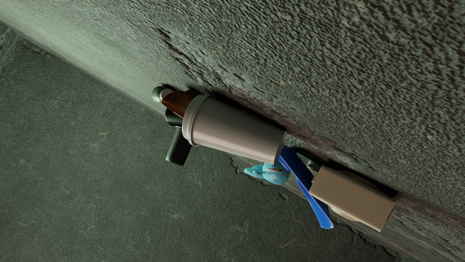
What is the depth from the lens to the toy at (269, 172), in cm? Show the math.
Edges: (245, 168), (285, 181)
True size across the view ≈ 16.9 cm
Apparent size = √((285 − 245)² + (181 − 168)²) = 42 px
Focal length ≈ 330 px
Depth = focal length × true size / apparent size = 330 × 16.9 / 42 = 132.8 cm
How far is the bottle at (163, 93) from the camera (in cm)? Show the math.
Edges: (153, 100), (168, 87)
True size across the view ≈ 6.5 cm
Apparent size = √((168 − 153)² + (100 − 87)²) = 20 px
Depth = focal length × true size / apparent size = 330 × 6.5 / 20 = 107.2 cm
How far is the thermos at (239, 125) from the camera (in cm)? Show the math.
Edges: (185, 112), (279, 156)
True size across the view ≈ 24.1 cm
Apparent size = √((279 − 185)² + (156 − 112)²) = 104 px
Depth = focal length × true size / apparent size = 330 × 24.1 / 104 = 76.5 cm
